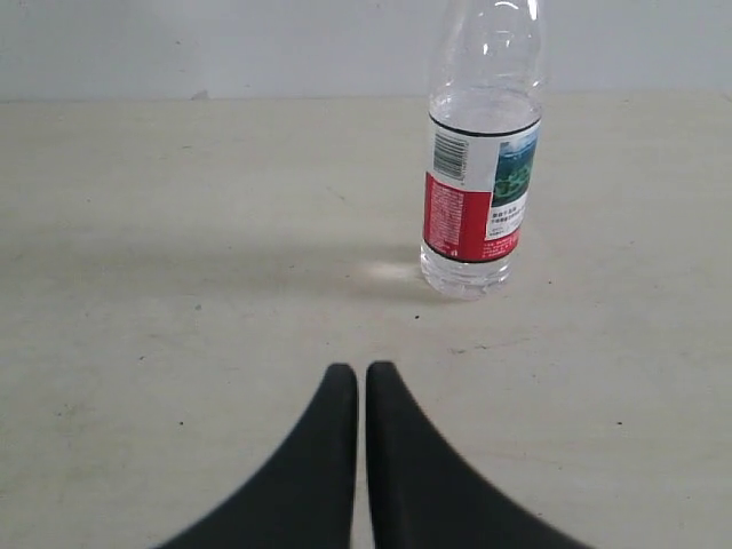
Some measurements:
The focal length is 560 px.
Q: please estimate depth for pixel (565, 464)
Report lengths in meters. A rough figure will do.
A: 0.29m
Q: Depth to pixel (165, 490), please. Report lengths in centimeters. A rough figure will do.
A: 28cm
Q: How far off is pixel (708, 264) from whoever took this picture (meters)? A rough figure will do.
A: 0.41m
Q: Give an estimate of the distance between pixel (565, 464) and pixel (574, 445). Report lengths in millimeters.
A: 13mm
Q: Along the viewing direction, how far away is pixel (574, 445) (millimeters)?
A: 297mm
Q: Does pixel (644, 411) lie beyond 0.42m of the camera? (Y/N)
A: N
